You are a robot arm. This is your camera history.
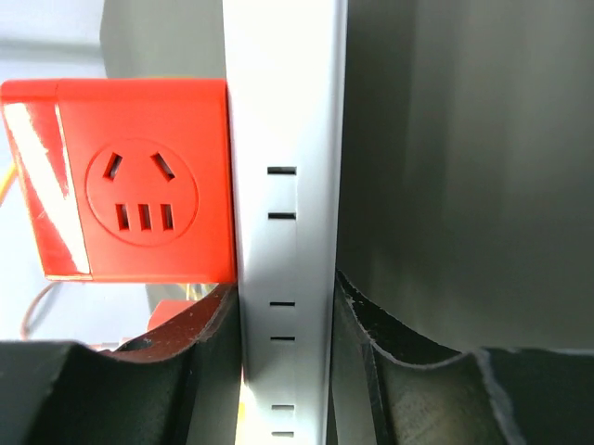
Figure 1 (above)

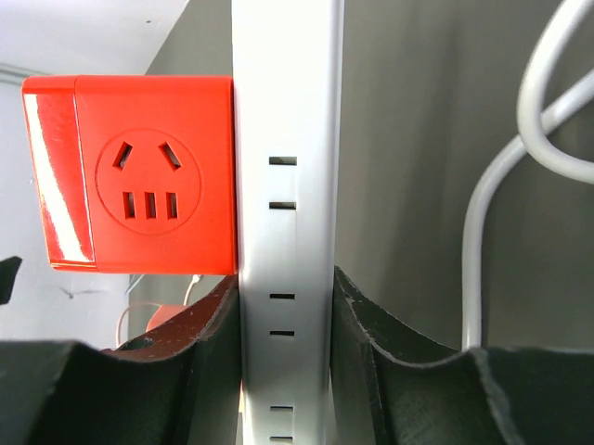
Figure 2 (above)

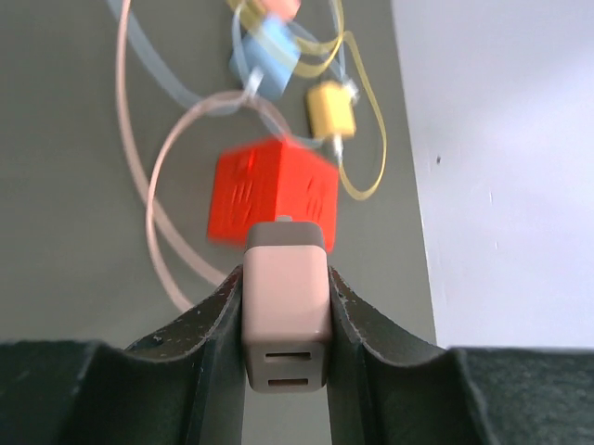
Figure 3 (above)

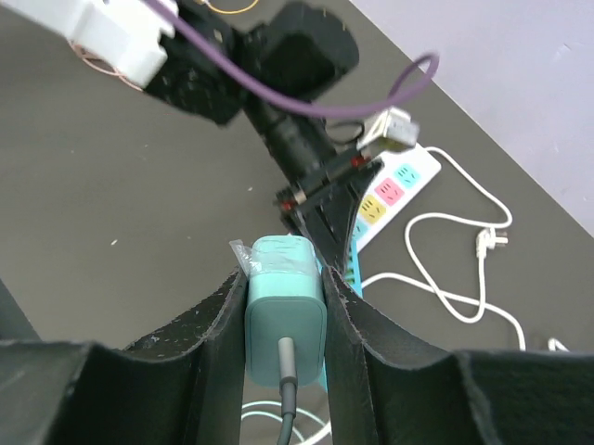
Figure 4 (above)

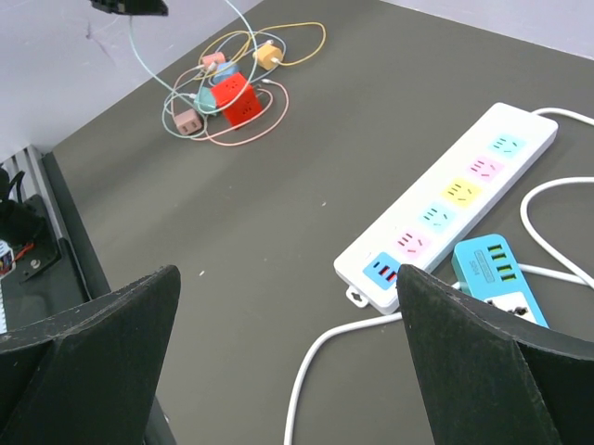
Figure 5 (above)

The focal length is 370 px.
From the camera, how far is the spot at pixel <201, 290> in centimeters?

46.8

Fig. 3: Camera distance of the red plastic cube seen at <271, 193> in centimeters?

20.7

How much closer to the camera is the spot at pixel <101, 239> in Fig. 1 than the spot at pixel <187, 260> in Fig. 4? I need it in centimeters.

35.1

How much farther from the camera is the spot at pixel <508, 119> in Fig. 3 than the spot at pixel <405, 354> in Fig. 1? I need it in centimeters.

40.2

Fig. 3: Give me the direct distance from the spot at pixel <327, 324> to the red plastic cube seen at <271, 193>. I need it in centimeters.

11.3

